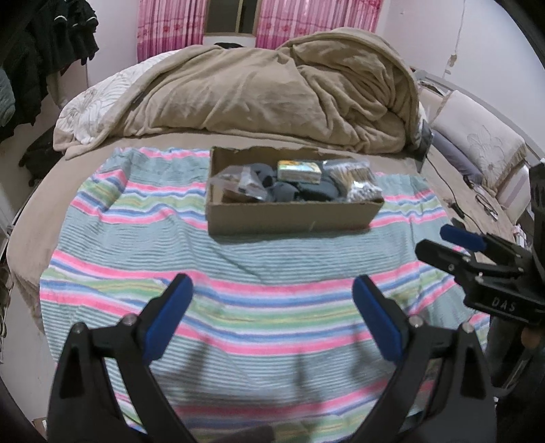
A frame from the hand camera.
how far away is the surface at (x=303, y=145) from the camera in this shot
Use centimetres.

Roughly 54.2 cm.

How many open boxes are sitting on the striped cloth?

One

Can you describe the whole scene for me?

A pale grey cloth with pastel stripes is spread over a bed, with an open brown box of mixed items near its far edge. Behind it are a rumpled beige cover and a window with pink and white curtains. Black gripper parts reach in from the bottom and the right, and dark clothing hangs at the upper left.

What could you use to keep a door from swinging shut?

A doorstop

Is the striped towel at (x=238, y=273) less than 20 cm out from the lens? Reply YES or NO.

NO.

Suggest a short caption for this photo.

Open box on a striped cloth

